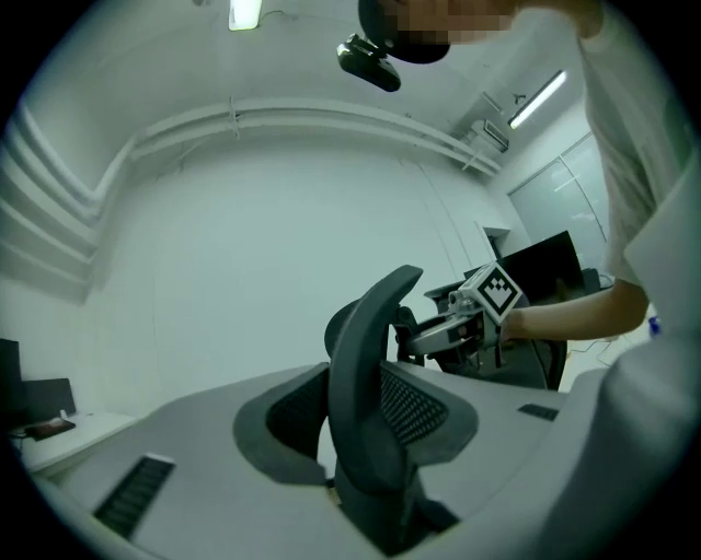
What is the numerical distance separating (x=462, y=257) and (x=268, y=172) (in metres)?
1.911

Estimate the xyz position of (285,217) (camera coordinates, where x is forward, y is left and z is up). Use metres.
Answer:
(1.065, 0.456, 0.437)

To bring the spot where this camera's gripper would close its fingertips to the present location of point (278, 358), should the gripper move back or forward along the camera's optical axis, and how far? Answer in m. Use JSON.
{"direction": "forward", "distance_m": 0.719}

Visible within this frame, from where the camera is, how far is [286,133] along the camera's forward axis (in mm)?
1327

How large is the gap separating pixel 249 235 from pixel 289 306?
54.5 cm

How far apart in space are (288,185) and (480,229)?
213.0 cm

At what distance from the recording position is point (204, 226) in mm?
889

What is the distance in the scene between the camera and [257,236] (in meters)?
0.979

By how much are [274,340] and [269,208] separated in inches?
34.94

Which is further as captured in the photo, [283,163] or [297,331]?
[283,163]

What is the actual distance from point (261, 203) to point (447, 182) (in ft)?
7.132

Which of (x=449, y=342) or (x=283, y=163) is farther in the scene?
(x=283, y=163)

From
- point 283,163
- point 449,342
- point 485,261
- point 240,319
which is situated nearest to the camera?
point 449,342

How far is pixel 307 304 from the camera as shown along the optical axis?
3.126ft

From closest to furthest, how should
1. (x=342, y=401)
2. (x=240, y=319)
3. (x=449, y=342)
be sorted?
(x=342, y=401) < (x=449, y=342) < (x=240, y=319)

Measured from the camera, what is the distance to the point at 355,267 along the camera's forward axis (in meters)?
1.098

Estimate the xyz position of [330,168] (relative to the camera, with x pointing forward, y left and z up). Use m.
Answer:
(1.300, 0.184, 0.985)

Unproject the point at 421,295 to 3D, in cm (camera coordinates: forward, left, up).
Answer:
(117.2, -52.2, -12.1)

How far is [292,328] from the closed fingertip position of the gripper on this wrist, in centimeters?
88.5

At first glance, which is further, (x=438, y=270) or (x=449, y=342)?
(x=438, y=270)

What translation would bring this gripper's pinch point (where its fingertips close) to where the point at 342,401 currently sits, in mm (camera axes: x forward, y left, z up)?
(-20, 13, -24)

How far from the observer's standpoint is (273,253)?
98.0 cm

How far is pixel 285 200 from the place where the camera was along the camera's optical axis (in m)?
1.100

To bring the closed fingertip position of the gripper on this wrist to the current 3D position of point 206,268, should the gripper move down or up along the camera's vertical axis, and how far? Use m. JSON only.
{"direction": "up", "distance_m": 0.123}

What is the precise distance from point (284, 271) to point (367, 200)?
882mm

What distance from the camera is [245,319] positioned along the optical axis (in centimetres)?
83.5

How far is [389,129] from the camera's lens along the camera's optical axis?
1353 mm
